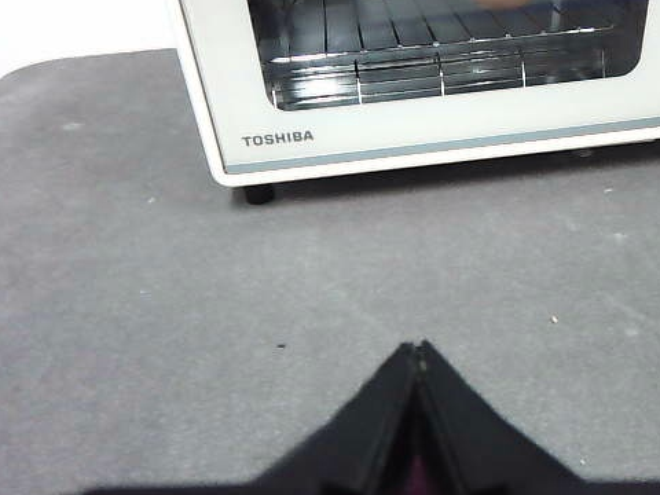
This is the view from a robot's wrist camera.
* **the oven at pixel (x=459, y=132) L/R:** right
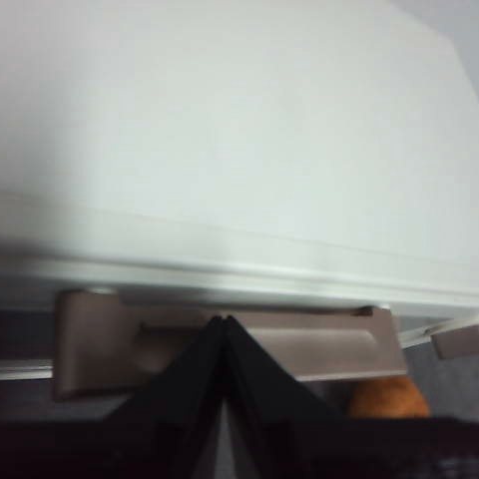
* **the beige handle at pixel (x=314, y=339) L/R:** right
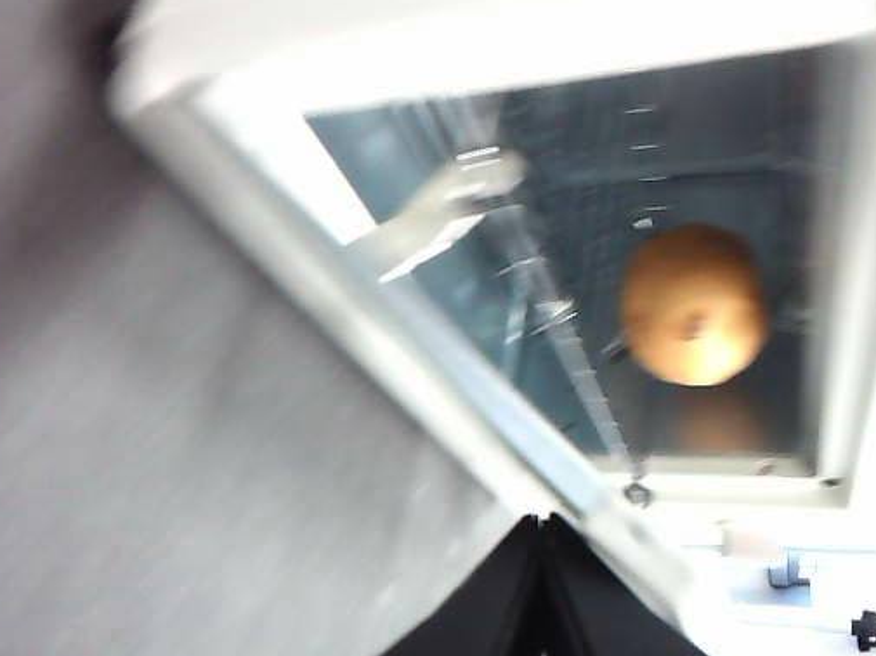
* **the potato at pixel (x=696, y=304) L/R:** right
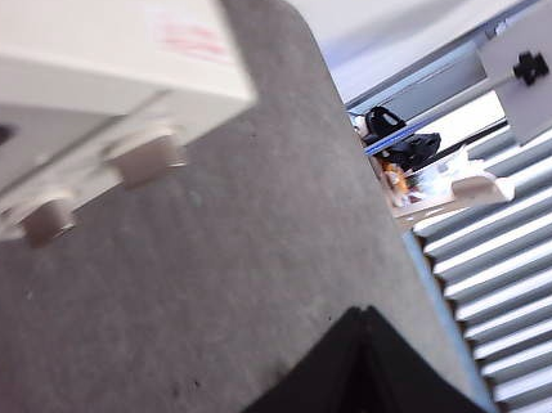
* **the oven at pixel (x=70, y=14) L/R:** left
